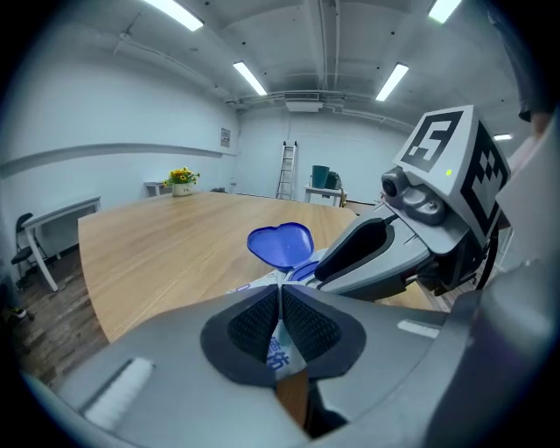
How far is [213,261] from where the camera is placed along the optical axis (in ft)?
0.66

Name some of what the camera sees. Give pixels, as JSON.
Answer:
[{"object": "pack", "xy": [277, 353]}]

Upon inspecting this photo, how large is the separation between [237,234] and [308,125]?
13.936 ft

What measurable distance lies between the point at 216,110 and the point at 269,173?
240.9 cm

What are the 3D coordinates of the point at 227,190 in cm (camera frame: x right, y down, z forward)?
(-172.5, -98.9, 416.1)

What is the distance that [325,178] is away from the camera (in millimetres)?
1594

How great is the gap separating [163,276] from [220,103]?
14.923 ft

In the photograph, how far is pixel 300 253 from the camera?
18.2 centimetres

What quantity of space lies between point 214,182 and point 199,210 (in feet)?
12.03

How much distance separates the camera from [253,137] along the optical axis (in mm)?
3844

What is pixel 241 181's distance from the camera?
436.0 centimetres

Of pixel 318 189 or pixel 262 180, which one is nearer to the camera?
pixel 318 189

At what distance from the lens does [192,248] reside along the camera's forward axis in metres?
0.22

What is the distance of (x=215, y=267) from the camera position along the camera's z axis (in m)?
0.19

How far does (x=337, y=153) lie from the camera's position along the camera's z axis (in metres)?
3.35

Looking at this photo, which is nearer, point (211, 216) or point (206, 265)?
point (206, 265)

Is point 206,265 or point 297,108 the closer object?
point 206,265

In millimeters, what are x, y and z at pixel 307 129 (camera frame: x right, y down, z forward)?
(836, -2642, 3381)
